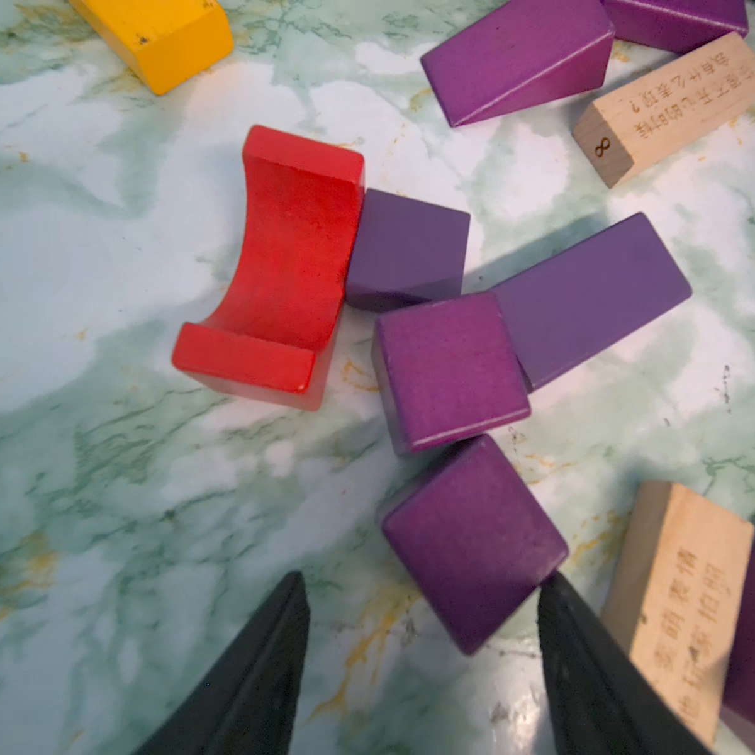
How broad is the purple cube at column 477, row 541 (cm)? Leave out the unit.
3.0
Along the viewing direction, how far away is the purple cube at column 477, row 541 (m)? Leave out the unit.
0.091
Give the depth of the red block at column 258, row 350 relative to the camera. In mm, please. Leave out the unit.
89
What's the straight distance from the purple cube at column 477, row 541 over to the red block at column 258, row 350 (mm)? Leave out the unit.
60
